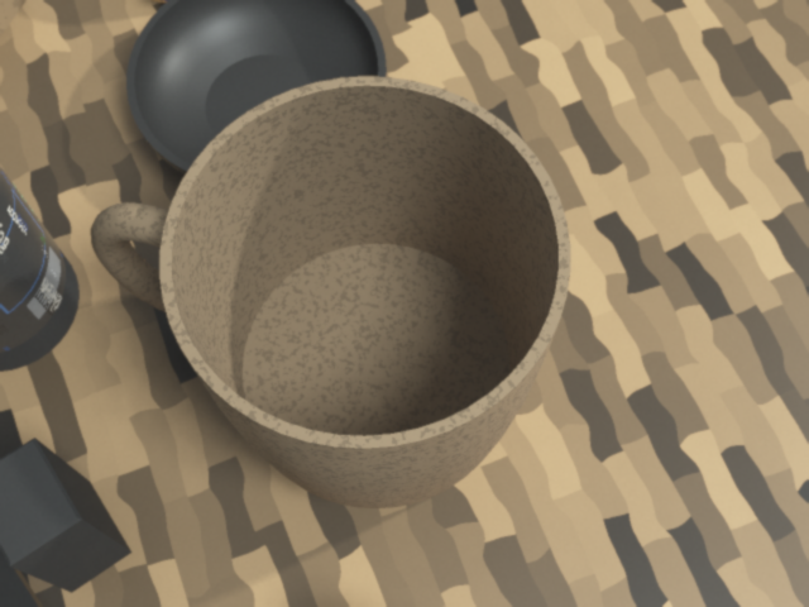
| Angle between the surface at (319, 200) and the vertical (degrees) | 4° |
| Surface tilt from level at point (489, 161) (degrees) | 89° |
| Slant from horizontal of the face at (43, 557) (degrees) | 90° |
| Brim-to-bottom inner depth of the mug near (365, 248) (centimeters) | 8.3 centimeters |
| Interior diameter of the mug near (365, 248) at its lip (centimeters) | 9.2 centimeters |
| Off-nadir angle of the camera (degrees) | 23° |
